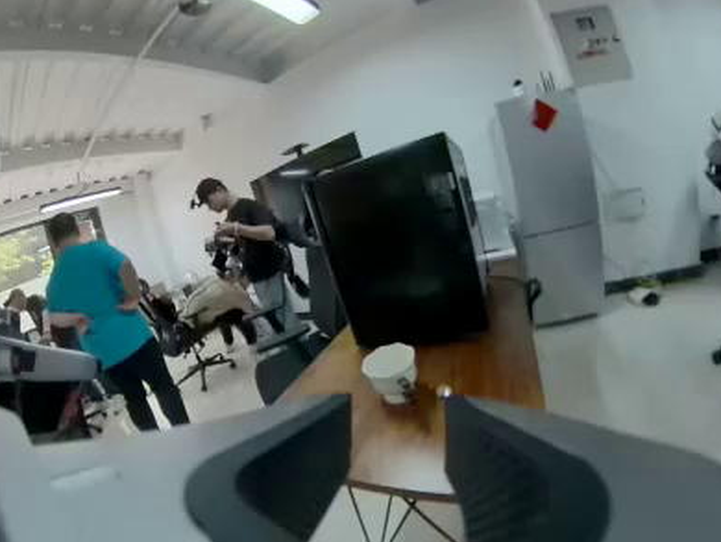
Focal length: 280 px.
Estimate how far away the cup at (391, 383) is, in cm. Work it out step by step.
Physical span: about 11.7 cm
Endpoints: (386, 346), (395, 404)
Span in the image = sqrt((395 - 386)^2 + (404 - 346)^2) = 59 px
Distance from the camera = focal length * physical span / span in the image = 280 * 11.7 / 59 = 55.5 cm
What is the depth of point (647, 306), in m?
1.502
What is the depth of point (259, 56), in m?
2.173
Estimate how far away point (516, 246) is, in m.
1.667
